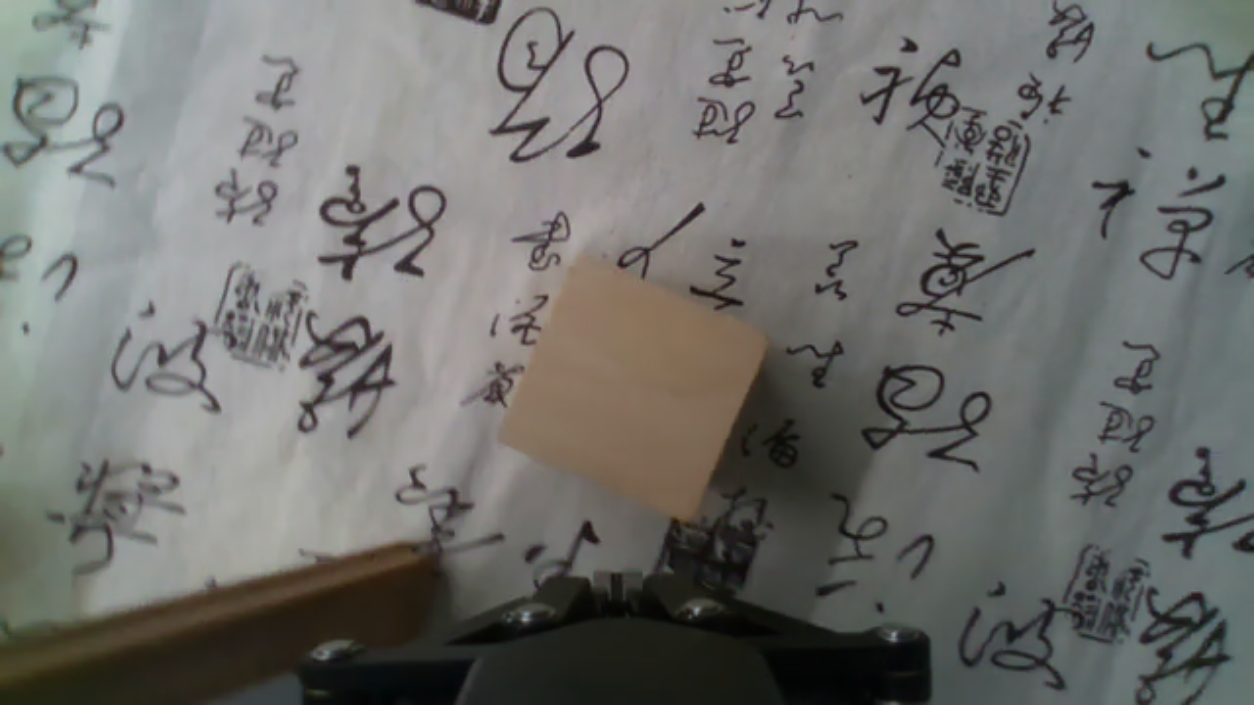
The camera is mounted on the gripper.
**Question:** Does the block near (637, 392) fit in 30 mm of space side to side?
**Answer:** no

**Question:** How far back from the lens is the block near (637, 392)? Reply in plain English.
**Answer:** In this image, the depth of the block near (637, 392) is roughly 0.250 m.

